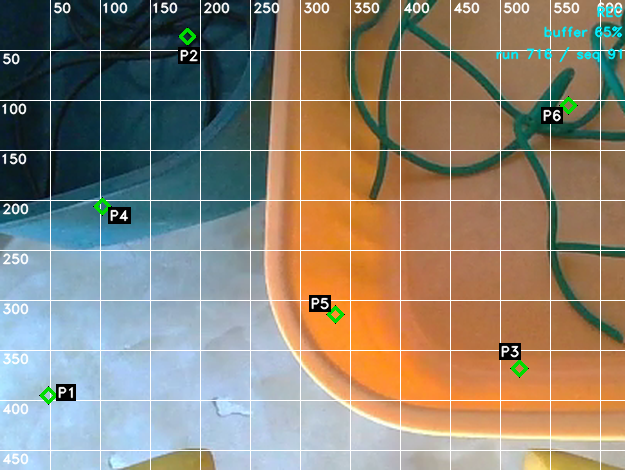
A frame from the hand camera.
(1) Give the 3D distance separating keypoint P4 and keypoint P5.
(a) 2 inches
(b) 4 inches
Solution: b
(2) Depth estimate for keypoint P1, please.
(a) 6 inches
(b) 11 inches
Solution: b
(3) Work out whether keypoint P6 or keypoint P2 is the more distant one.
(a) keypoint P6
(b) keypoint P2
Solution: b
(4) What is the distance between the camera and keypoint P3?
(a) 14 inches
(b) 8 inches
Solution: b
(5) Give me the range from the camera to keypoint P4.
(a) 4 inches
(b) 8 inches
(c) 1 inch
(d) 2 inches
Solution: b
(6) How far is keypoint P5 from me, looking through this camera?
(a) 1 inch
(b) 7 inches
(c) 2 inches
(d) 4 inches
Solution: b
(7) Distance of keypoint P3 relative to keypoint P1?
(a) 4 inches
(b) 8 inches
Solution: b
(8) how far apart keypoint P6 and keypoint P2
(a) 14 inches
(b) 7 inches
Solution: b
